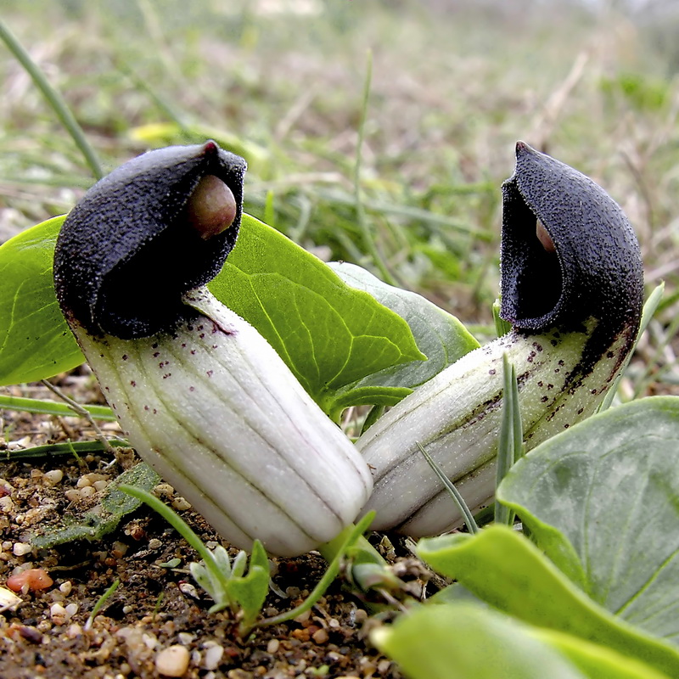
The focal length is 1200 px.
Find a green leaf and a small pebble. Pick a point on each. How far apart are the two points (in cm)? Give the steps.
Green leaf: at (313, 317), depth ≈ 13.1 cm
Small pebble: at (30, 580), depth ≈ 12.5 cm
Gap across the image ≈ 4.0 cm
Depth gap = 13.1 − 12.5 = 0.6 cm
Distance = √(gap across the image² + depth gap²) = √(4.0² + 0.6²) = 4.0 cm
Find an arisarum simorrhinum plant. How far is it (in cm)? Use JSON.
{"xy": [200, 356], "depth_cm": 12.3}
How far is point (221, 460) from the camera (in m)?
0.120
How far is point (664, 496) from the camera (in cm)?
11.6
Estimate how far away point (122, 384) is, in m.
0.122
